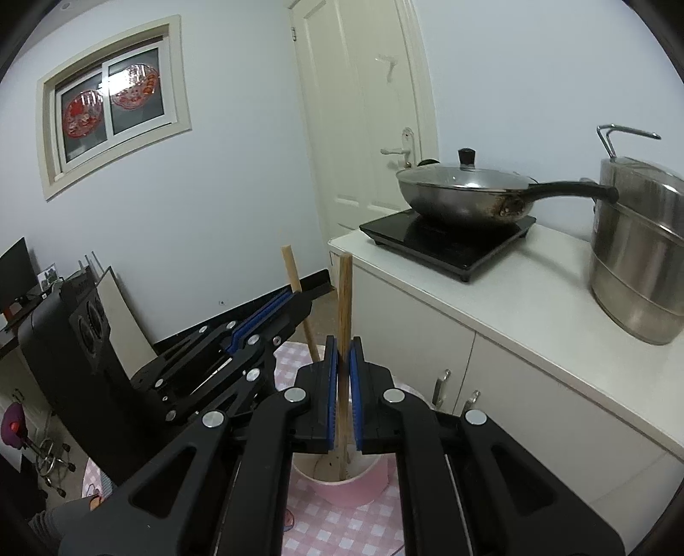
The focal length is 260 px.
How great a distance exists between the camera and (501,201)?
1.204ft

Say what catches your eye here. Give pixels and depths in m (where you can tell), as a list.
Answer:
- darker wooden chopstick [344,300]
- round pink cup [342,483]: 0.141 m
- lidded steel wok [466,193]: 0.385 m

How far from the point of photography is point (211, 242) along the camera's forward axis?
143.7 cm

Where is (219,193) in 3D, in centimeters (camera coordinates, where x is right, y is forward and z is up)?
(-69.7, 135.9, 49.0)

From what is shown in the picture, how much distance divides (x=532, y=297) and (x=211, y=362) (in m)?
0.423

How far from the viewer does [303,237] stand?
173.6 centimetres

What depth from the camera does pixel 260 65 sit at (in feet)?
3.746

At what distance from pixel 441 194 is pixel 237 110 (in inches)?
53.99

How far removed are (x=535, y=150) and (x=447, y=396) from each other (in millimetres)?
641

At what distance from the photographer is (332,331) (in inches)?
58.61

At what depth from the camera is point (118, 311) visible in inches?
40.04

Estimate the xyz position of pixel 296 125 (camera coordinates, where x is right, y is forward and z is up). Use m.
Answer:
(-0.272, 1.412, 0.943)

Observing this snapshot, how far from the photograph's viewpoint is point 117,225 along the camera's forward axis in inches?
42.70

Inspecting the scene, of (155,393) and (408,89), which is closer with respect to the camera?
(155,393)

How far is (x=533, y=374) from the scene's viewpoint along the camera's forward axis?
0.252 meters

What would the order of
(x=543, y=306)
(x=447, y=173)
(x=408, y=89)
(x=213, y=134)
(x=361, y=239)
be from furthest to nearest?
1. (x=213, y=134)
2. (x=408, y=89)
3. (x=361, y=239)
4. (x=447, y=173)
5. (x=543, y=306)

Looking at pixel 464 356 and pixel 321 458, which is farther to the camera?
pixel 464 356

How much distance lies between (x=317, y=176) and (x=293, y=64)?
0.788 metres
